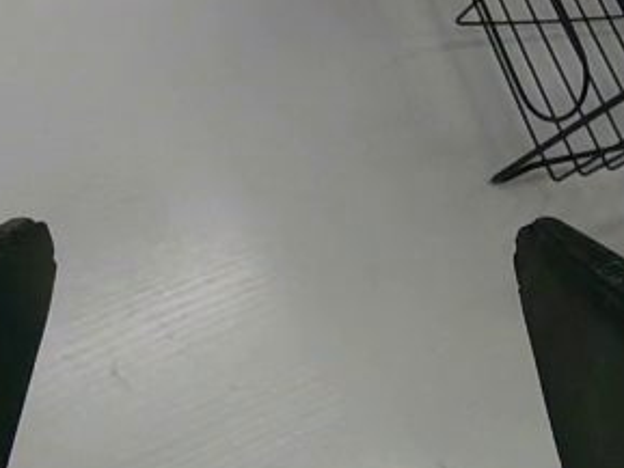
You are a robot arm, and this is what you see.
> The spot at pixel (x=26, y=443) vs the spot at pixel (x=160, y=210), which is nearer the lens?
The spot at pixel (x=26, y=443).
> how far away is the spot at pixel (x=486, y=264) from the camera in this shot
48.7 cm.
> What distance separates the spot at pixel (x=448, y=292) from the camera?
46.5 cm.
